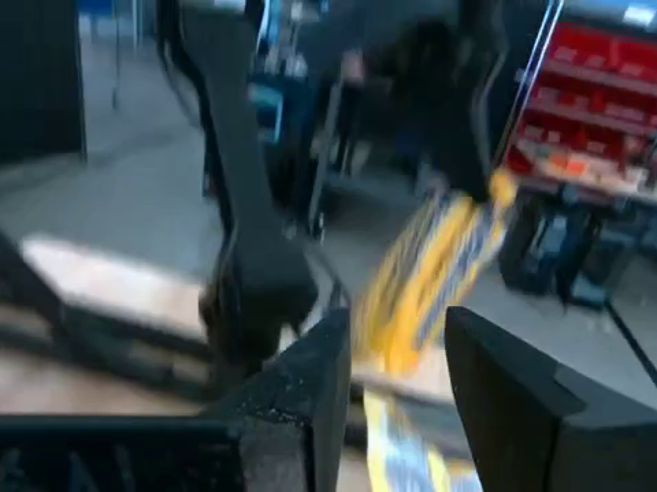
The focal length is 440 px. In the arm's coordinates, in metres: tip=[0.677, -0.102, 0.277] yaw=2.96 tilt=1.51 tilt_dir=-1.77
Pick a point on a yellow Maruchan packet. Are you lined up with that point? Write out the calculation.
Yellow Maruchan packet: pixel (448, 245)
Where the gripper would land, going straight down: below the picture
Error right in the picture ≈ 0.042 m
Error up in the picture ≈ 0.113 m
Picture right, in the arm's axes = (cos(yaw), sin(yaw)) = (cos(2.96), sin(2.96)) = (-0.984, 0.181)
Picture up, in the arm's axes = (-sin(yaw), cos(yaw)) = (-0.181, -0.984)
Move = error right * picture right + error up * picture up = 0.042 * (-0.984, 0.181) + 0.113 * (-0.181, -0.984) = (-0.062, -0.104) m
Goal = tip + move = (0.677, -0.102) + (-0.062, -0.104) = (0.615, -0.206) m
Distance to move = sqrt((-0.062)^2 + (-0.104)^2) = 0.121 m
Lined up (within 0.02 m)? 0.121 >= 0.02, so no
